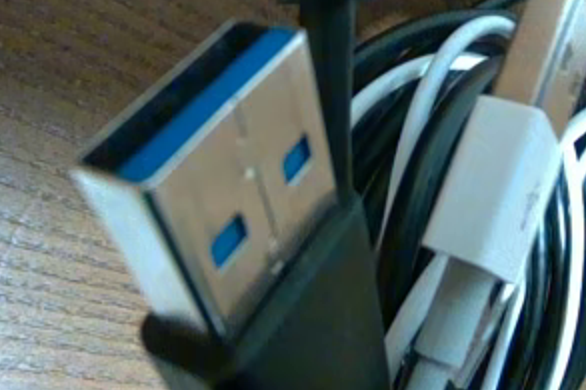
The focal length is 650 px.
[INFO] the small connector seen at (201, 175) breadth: 20 mm
